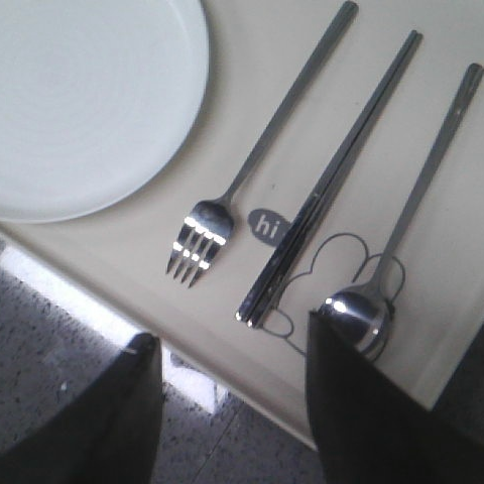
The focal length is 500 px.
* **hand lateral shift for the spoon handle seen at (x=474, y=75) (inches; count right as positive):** 5.2
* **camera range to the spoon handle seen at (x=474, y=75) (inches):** 11.0
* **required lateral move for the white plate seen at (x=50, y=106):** left
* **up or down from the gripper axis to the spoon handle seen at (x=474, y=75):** up
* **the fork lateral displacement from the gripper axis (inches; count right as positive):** -0.6
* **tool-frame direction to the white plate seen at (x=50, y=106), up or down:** up
